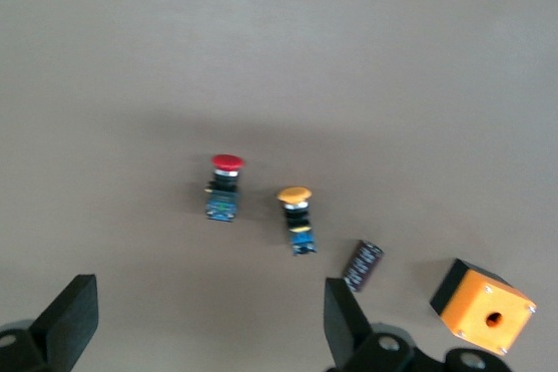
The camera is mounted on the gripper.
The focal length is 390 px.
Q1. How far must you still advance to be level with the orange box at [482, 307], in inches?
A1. It's 11.1 inches.

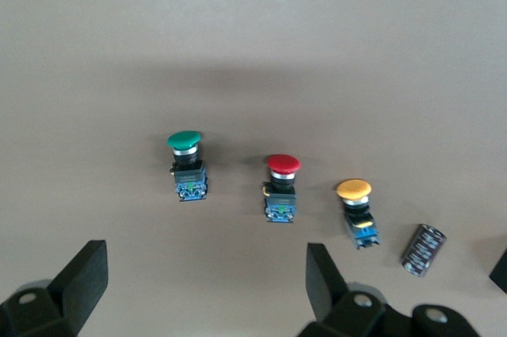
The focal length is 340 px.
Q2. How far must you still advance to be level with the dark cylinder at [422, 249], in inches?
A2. It's 9.8 inches.

